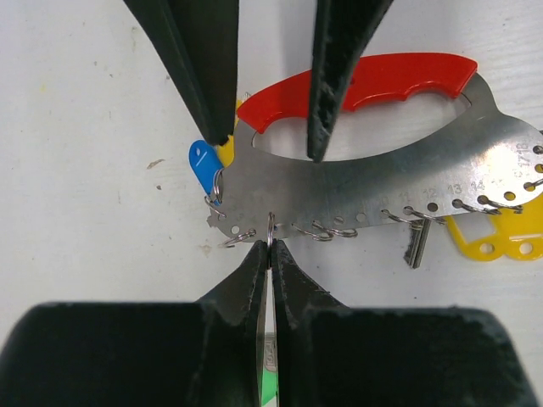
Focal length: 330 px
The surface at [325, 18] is 13 centimetres above the work surface.
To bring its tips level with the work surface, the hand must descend 5 centimetres.
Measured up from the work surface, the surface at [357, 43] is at 12 centimetres.
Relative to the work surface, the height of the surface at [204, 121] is 10 centimetres.
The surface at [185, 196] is 0 centimetres above the work surface.
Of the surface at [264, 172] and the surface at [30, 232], the surface at [264, 172] is higher.
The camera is 19 centimetres above the work surface.
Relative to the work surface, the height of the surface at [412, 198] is 3 centimetres.
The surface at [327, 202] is 3 centimetres above the work surface.
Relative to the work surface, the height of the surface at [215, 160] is 3 centimetres.
